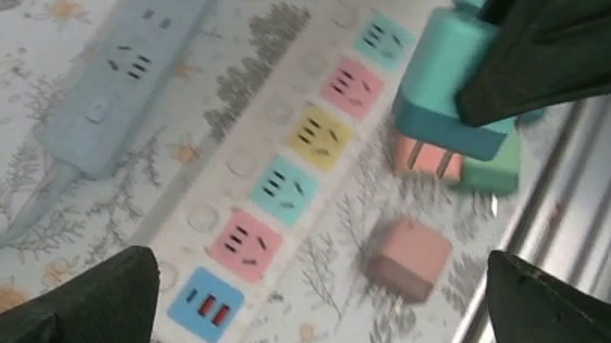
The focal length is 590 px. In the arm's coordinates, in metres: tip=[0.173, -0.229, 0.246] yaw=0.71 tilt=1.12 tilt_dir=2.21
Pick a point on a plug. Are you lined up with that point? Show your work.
Plug: pixel (448, 95)
Spot straight below the gripper: (270, 306)
Error right in the picture ≈ 0.051 m
Error up in the picture ≈ 0.064 m
Picture right, in the arm's axes = (cos(yaw), sin(yaw)) = (cos(0.71), sin(0.71)) = (0.758, 0.652)
Picture up, in the arm's axes = (-sin(yaw), cos(yaw)) = (-0.652, 0.758)
Move = error right × picture right + error up × picture up = 0.051 × (0.758, 0.652) + 0.064 × (-0.652, 0.758) = (-0.003, 0.082) m
Goal = tip + move = (0.173, -0.229) + (-0.003, 0.082) = (0.170, -0.147) m
Length of the move = √((-0.003)² + 0.082²) = 0.082 m
Lined up (within 0.02 m)? 0.082 ≥ 0.02, so no
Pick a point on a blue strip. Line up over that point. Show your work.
Blue strip: pixel (132, 50)
Spot straight below the gripper: (270, 306)
Error right in the picture ≈ -0.093 m
Error up in the picture ≈ 0.158 m
Picture right, in the arm's axes = (cos(yaw), sin(yaw)) = (cos(0.71), sin(0.71)) = (0.758, 0.652)
Picture up, in the arm's axes = (-sin(yaw), cos(yaw)) = (-0.652, 0.758)
Move = error right × picture right + error up × picture up = -0.093 × (0.758, 0.652) + 0.158 × (-0.652, 0.758) = (-0.174, 0.059) m
Goal = tip + move = (0.173, -0.229) + (-0.174, 0.059) = (-0.001, -0.170) m
Length of the move = √((-0.174)² + 0.059²) = 0.184 m
Lined up before moving (within 0.02 m)? 0.184 ≥ 0.02, so no
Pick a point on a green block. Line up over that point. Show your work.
Green block: pixel (496, 174)
Spot straight below the gripper: (270, 306)
Error right in the picture ≈ 0.149 m
Error up in the picture ≈ 0.086 m
Picture right, in the arm's axes = (cos(yaw), sin(yaw)) = (cos(0.71), sin(0.71)) = (0.758, 0.652)
Picture up, in the arm's axes = (-sin(yaw), cos(yaw)) = (-0.652, 0.758)
Move = error right × picture right + error up × picture up = 0.149 × (0.758, 0.652) + 0.086 × (-0.652, 0.758) = (0.057, 0.162) m
Goal = tip + move = (0.173, -0.229) + (0.057, 0.162) = (0.230, -0.067) m
Length of the move = √(0.057² + 0.162²) = 0.172 m
Lined up before moving (within 0.02 m)? 0.172 ≥ 0.02, so no
